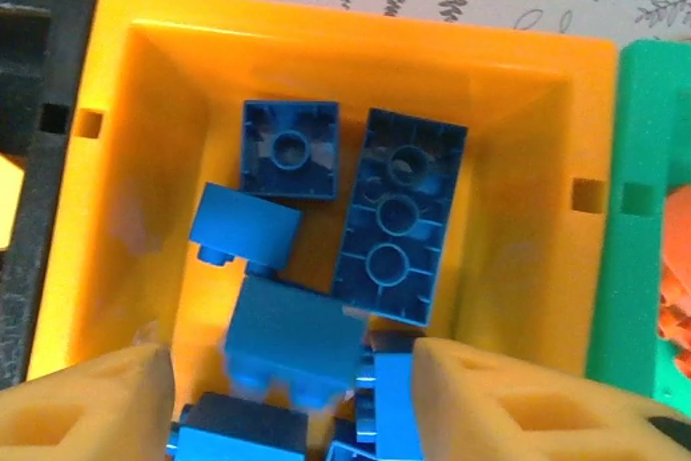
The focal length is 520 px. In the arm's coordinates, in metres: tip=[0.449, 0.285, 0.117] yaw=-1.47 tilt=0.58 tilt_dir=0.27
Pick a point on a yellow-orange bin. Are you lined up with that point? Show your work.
Yellow-orange bin: at (143, 113)
Spot straight below the gripper: (312, 317)
Gap right in the image ≈ -0.041 m
Gap up in the image ≈ 0.055 m
Image right, in the arm's axes = (cos(yaw), sin(yaw)) = (cos(-1.47), sin(-1.47)) = (0.101, -0.995)
Image up, in the arm's axes = (-sin(yaw), cos(yaw)) = (0.995, 0.101)
Move = gap right · image right + gap up · image up = -0.041 · (0.101, -0.995) + 0.055 · (0.995, 0.101) = (0.051, 0.046) m
New position = tip + move = (0.449, 0.285) + (0.051, 0.046) = (0.500, 0.331) m
Length of the move = √(0.051² + 0.046²) = 0.069 m
Lined up (within 0.02 m)? 0.069 ≥ 0.02, so no
